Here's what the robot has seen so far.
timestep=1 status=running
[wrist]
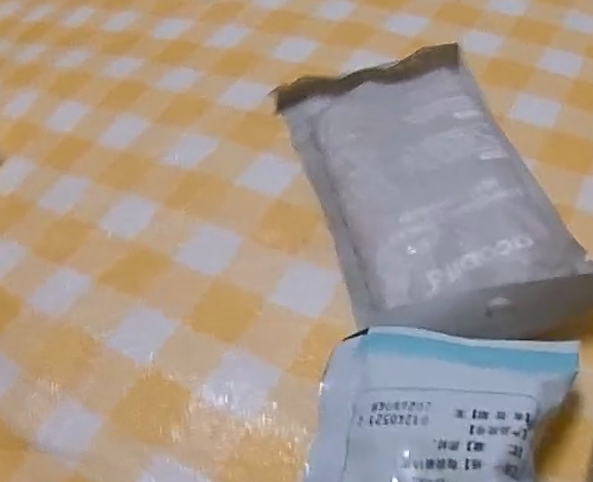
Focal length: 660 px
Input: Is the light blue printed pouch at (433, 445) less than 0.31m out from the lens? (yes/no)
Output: yes
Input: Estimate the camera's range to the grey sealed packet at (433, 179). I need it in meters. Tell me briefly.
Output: About 0.211m.
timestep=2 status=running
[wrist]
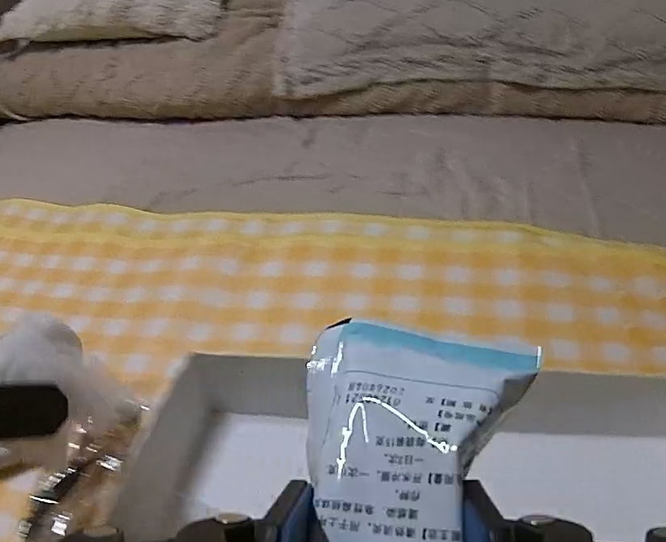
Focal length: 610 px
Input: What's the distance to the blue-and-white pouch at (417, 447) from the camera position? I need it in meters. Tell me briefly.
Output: 0.127m, roughly.
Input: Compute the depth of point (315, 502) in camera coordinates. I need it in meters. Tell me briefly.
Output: Close to 0.123m.
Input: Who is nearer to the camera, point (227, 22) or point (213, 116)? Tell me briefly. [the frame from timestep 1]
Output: Point (213, 116), I think.
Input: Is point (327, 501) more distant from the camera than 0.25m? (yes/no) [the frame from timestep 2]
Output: no
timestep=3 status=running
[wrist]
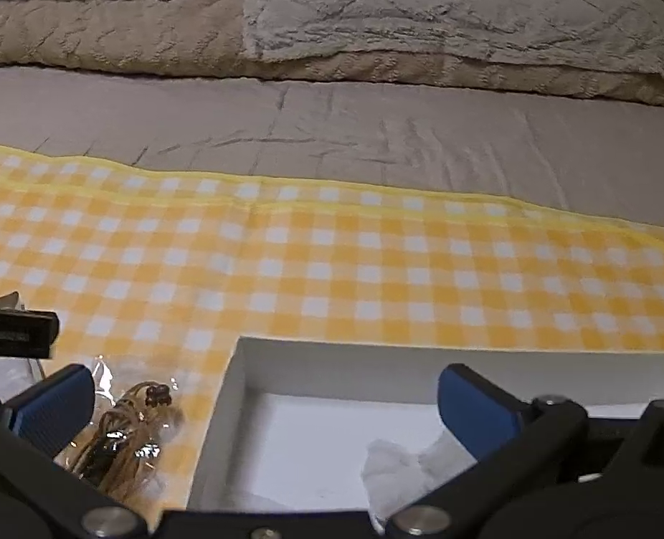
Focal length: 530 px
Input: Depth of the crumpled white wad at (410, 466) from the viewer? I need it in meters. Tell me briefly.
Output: 0.262m or so.
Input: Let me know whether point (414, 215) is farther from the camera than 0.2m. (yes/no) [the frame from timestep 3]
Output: yes
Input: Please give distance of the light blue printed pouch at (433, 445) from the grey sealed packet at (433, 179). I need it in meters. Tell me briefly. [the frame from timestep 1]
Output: Approximately 0.105m.
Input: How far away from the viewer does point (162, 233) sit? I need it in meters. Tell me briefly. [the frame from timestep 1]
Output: About 0.239m.
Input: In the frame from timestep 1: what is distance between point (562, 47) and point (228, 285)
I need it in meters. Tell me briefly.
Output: About 0.189m apart.
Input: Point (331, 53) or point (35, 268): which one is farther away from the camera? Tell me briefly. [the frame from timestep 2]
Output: Farther: point (331, 53)
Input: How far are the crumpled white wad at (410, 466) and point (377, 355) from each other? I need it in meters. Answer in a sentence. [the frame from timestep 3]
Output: I get 0.070m.
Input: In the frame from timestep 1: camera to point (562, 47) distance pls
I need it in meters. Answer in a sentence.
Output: It's about 0.282m away.
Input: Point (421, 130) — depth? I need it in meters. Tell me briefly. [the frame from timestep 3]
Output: Somewhere near 0.620m.
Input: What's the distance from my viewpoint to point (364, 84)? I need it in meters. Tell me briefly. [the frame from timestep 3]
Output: Roughly 0.723m from the viewpoint.
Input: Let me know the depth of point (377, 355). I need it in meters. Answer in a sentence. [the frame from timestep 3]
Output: Its depth is about 0.304m.
